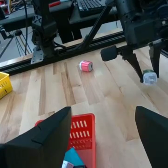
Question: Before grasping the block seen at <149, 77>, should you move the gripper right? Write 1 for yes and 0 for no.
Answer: 1

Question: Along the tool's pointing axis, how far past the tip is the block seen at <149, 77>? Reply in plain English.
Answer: The fingertips would come level with the block seen at <149, 77> after a forward move of 225 mm.

